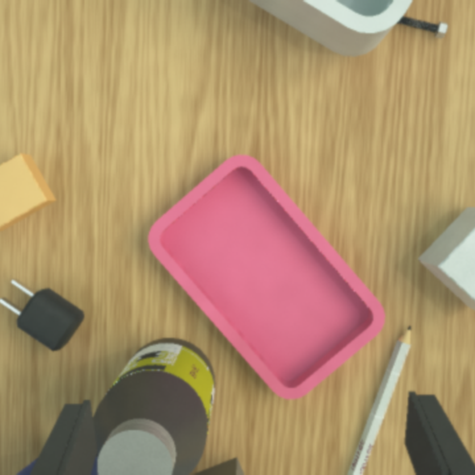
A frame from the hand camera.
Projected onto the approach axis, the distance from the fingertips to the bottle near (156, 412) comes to 4.8 inches.
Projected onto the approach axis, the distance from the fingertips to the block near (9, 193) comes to 9.0 inches.
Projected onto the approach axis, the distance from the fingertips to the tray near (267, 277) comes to 8.9 inches.
